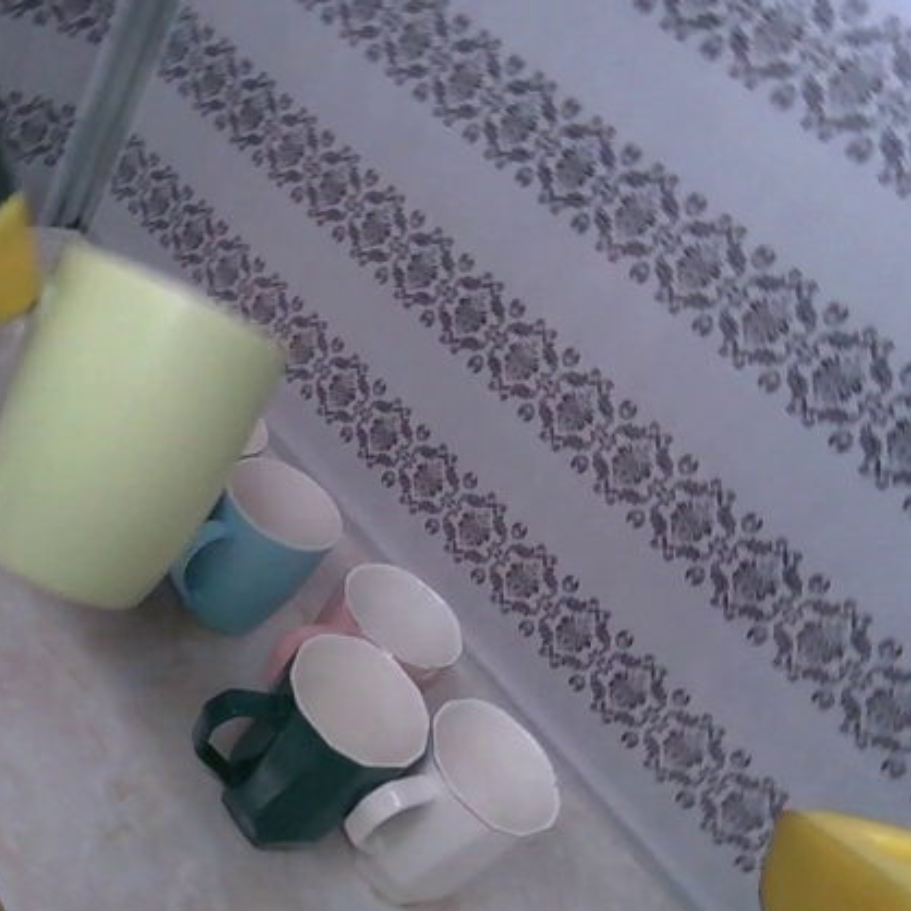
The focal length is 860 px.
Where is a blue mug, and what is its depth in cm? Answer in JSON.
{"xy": [266, 539], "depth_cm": 51.7}
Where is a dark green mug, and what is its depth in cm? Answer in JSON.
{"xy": [301, 744], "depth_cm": 41.9}
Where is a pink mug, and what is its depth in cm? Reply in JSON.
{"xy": [397, 622], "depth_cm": 54.2}
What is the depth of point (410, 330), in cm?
73.6
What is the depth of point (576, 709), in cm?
70.2
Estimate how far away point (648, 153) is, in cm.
60.0
